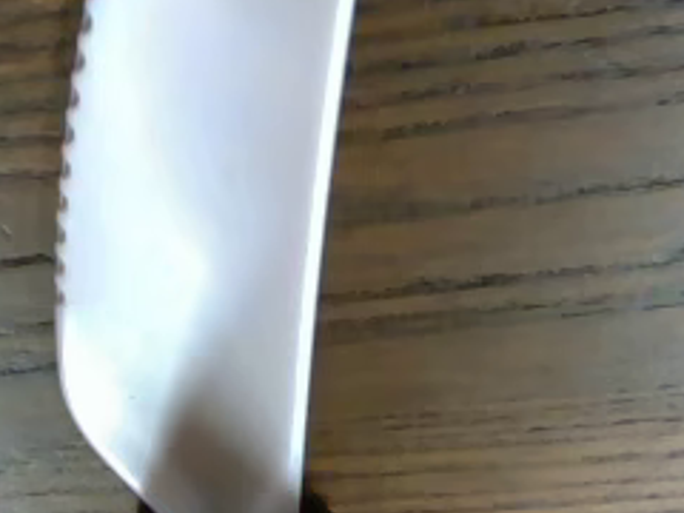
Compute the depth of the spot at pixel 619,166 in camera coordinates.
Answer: 7.7 centimeters
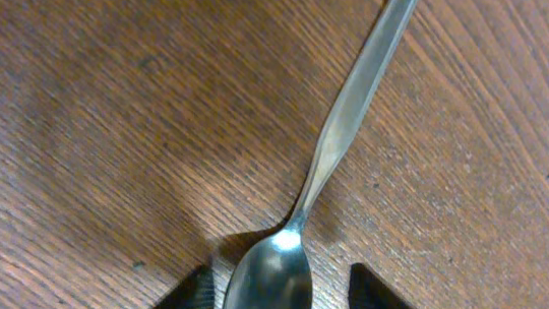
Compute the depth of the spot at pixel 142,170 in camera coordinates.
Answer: 8.8 centimeters
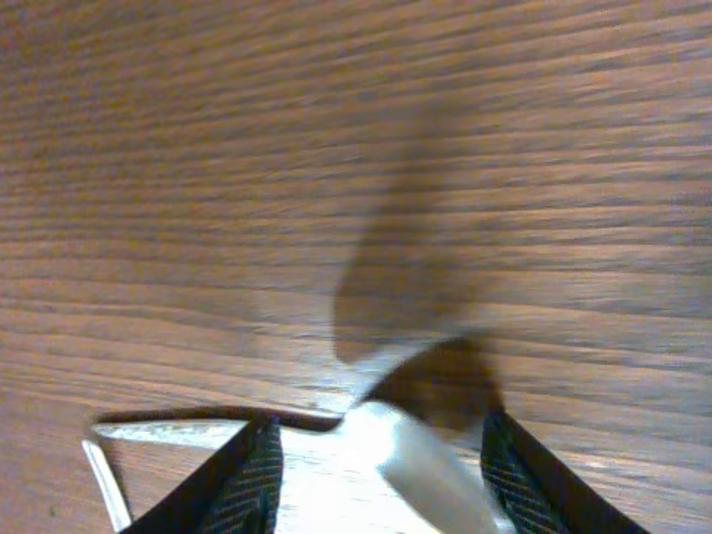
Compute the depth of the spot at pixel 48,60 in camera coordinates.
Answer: 11.0 centimeters
